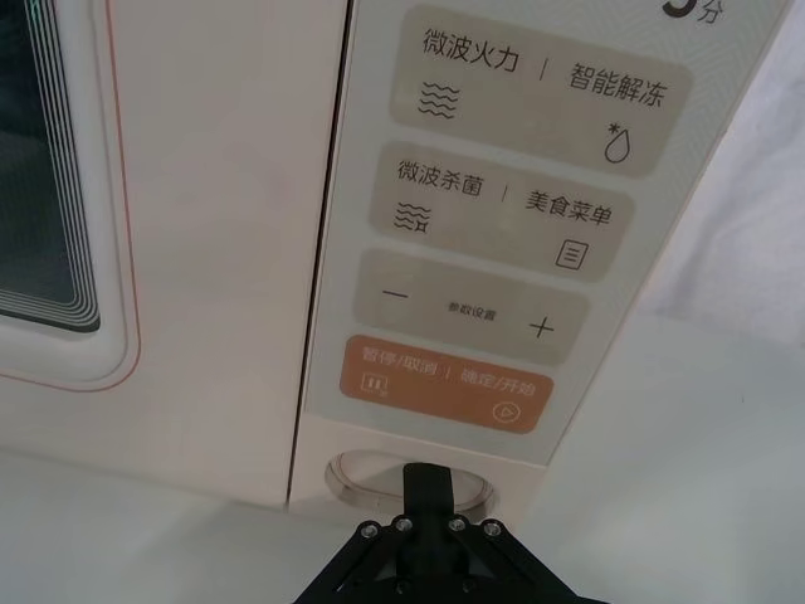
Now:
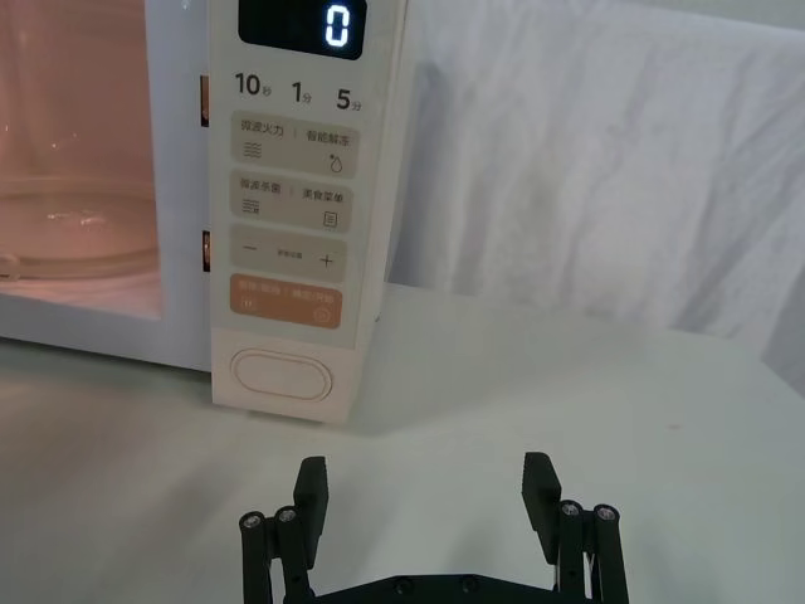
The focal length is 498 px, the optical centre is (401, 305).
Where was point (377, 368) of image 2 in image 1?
hidden
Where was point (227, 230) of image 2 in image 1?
[355, 260]
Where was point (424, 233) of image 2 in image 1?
hidden
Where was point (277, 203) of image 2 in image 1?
[468, 215]
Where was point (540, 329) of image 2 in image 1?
[682, 353]
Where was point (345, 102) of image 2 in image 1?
[685, 2]
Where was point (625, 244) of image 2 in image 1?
[777, 240]
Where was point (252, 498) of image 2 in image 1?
out of view
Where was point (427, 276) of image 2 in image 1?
hidden
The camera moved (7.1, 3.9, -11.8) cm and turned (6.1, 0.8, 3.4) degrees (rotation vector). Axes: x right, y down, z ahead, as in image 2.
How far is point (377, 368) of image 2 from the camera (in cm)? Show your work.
Match in image 1: hidden, so can't triangulate
Depth by eye ≈ 37.3 cm
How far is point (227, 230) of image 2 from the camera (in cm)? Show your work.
Match in image 1: (355, 260)
Lens distortion: small
Without the rotation = (355, 260) rotated by (-6.1, -0.8, -3.4) degrees = (347, 316)
Parallax in x = 347 - 227 = 120 px
Pixels from centre = 347 - 401 = -54 px
Depth = (focal length × move right - pixels from centre × move ahead) / parallax = (498 × 7.1 - (-54) × (-11.8)) / 120 = (3535.8 - 637.2) / 120 = 2898.6 / 120 = 24.2 cm
